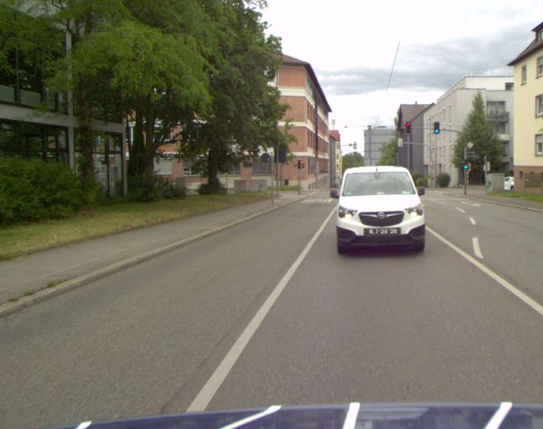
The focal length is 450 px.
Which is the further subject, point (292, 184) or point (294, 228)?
point (292, 184)

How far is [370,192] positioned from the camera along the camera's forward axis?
10680 mm

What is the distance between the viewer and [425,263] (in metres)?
8.32

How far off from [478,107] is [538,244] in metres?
46.6

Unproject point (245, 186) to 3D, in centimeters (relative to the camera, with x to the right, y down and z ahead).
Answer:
(-176, -250, 3979)

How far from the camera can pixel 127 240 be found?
12754 mm

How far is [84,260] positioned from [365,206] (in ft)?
18.7

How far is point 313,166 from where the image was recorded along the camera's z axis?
62865mm

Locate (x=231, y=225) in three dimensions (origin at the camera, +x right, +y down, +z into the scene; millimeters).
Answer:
(-1160, 336, 15961)

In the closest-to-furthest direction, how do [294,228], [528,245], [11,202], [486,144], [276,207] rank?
[528,245], [11,202], [294,228], [276,207], [486,144]

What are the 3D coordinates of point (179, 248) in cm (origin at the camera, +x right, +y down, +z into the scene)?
(-200, 76, 1128)

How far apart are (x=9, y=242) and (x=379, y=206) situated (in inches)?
327

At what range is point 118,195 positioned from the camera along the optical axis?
90.7 feet

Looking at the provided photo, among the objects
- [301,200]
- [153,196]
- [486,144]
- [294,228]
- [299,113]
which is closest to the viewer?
[294,228]

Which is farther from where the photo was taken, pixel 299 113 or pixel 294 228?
pixel 299 113

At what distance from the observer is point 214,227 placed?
51.0 ft

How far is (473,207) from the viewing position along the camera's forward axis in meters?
23.3

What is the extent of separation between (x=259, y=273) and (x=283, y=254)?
6.27 feet

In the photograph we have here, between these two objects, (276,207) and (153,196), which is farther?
(276,207)

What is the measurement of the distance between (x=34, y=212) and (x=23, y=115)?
20.0ft

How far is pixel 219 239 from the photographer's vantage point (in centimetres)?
1346

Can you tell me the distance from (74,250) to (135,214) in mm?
6899

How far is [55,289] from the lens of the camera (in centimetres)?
757
